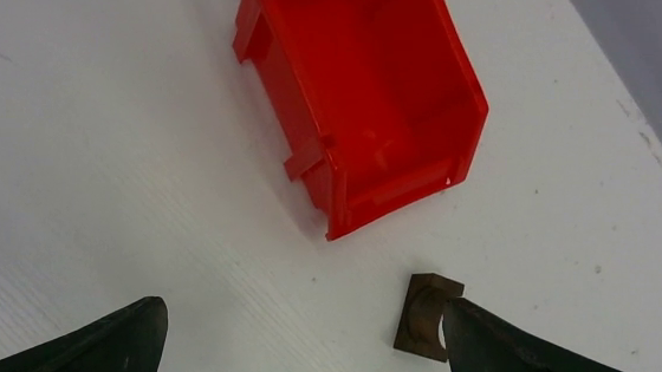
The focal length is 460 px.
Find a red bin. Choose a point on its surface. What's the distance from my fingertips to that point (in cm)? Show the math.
Where the fingertips would meet: pixel (300, 330), depth ≈ 14.8 cm
Red bin: pixel (356, 52), depth ≈ 35.5 cm
Forward = object depth − fingertip depth = 35.5 − 14.8 = 20.7 cm
Right of the fingertips ≈ 3.2 cm
Down from the fingertips ≈ -18.0 cm
Straight-line distance = √(forward² + right² + down²) = √(20.7² + 3.2² + (-18.0)²) = 27.6 cm
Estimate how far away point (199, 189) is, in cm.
30.7
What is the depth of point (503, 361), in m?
0.10
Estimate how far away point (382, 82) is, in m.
0.36
